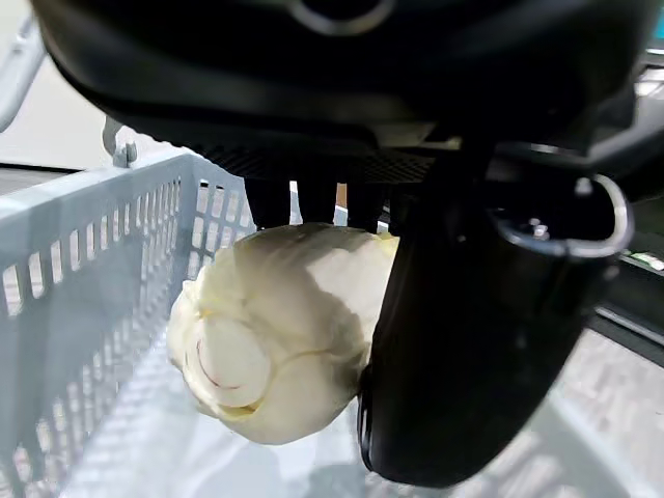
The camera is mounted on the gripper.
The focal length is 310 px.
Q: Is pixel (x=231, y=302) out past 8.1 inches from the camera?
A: No
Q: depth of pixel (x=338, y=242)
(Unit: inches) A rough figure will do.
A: Around 4 inches.
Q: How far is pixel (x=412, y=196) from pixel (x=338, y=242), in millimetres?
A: Somewhere around 37 millimetres.
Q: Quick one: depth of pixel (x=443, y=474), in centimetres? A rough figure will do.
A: I'd say 8 centimetres.
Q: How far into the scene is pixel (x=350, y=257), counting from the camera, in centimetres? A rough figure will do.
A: 10 centimetres.
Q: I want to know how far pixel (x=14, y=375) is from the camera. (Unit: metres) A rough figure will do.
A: It's about 0.15 metres away.
